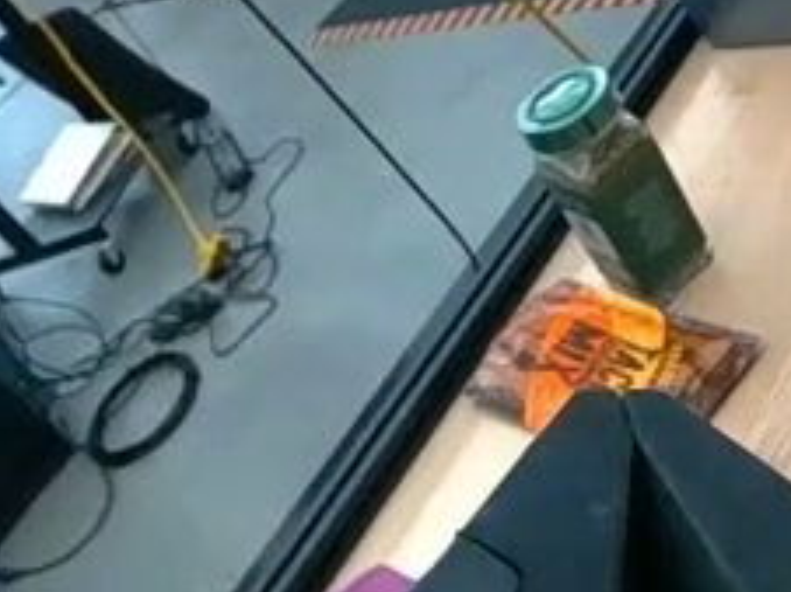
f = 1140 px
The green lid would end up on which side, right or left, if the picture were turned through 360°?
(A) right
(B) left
A
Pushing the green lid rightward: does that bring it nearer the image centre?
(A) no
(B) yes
A
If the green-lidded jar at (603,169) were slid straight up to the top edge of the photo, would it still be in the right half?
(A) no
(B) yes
B
